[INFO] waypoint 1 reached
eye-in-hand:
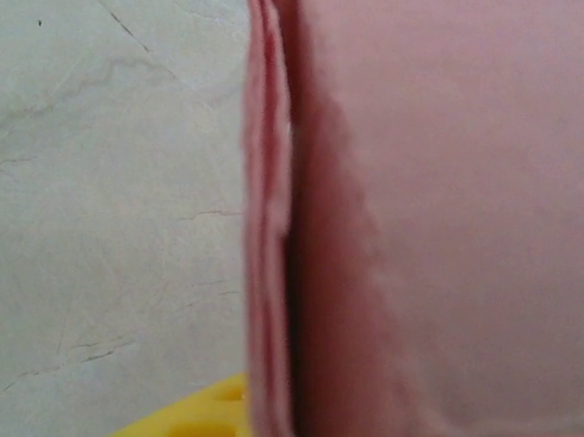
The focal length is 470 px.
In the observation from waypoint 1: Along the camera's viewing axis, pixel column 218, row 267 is 18.2 cm out.
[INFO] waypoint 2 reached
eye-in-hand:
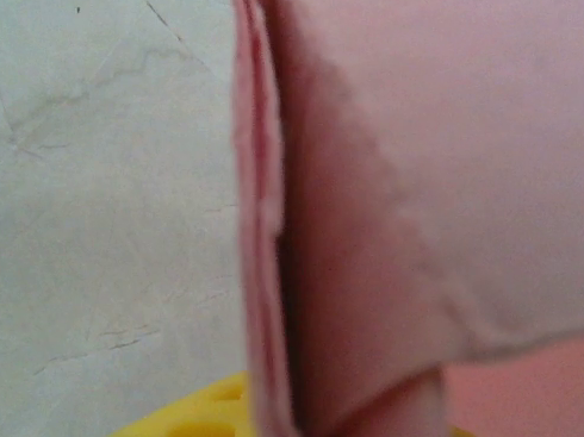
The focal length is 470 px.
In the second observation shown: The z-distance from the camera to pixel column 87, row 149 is 14.7 cm.
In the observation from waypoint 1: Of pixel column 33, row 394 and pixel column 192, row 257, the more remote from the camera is pixel column 192, row 257.
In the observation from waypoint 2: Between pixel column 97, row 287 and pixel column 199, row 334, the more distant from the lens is pixel column 199, row 334.
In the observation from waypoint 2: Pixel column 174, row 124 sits 16.8 cm from the camera.
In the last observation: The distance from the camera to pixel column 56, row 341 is 13.7 cm.
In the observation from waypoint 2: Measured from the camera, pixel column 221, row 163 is 18.0 cm away.
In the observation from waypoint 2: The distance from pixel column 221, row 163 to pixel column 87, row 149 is 5.0 cm.
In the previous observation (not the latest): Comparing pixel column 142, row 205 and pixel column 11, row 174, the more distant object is pixel column 142, row 205.
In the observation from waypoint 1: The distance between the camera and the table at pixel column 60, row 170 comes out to 14.7 cm.
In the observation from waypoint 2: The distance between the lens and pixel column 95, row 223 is 14.7 cm.
